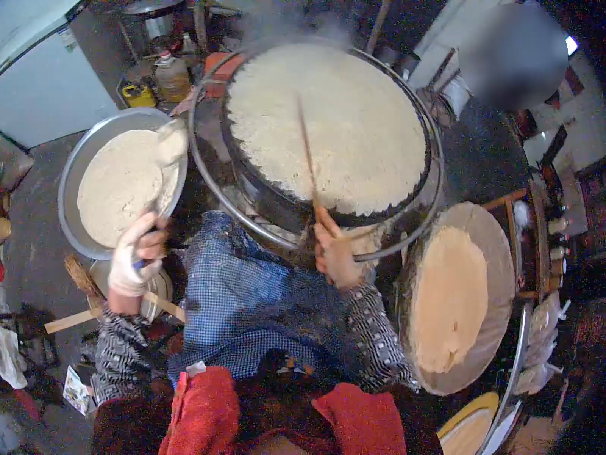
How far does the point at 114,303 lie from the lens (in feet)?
0.851

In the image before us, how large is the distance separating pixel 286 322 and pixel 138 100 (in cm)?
124.4

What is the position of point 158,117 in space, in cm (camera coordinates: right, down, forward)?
(-59.4, -47.1, 76.0)

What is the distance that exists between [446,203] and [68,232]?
4.274 feet

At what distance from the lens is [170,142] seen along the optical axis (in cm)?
45.5

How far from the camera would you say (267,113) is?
20.77 inches

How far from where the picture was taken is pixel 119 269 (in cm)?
25.9

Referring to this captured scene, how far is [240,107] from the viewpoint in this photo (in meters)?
0.520

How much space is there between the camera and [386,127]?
60.7 cm

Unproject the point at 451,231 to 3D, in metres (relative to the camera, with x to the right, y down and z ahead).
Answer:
(0.615, 0.019, 0.814)

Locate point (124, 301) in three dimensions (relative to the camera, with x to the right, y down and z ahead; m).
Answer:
(-0.273, 0.118, 0.269)

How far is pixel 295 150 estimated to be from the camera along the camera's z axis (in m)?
0.529

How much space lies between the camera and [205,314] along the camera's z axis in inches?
17.45

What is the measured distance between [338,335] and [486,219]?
926 mm

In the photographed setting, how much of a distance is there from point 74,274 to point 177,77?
973 millimetres

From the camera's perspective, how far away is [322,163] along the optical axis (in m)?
0.536

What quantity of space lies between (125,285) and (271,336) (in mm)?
288

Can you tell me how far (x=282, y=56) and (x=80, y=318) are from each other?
1.000 meters
